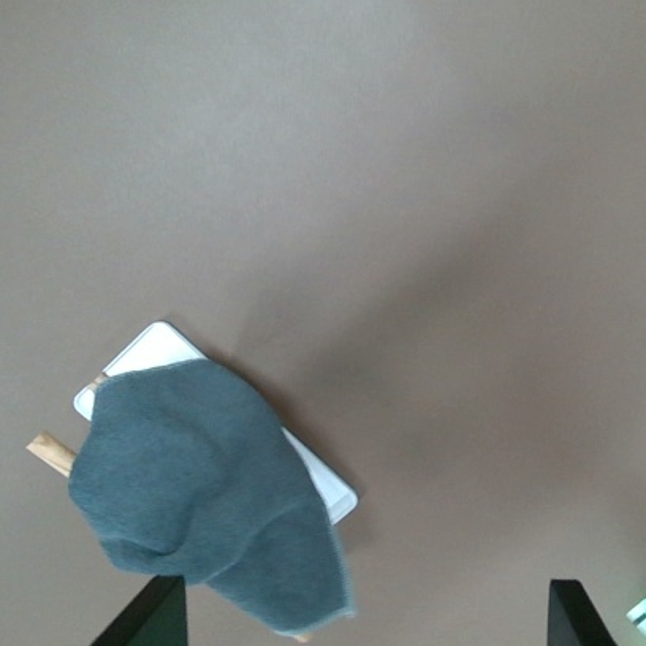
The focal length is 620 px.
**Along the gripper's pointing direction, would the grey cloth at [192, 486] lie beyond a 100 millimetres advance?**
Yes.

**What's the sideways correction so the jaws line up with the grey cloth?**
139 millimetres to the left, more or less.

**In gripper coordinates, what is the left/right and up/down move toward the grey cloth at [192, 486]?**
Move 139 millimetres to the left and 47 millimetres down.

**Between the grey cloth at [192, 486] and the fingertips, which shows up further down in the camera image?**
The fingertips are further down in the camera image.

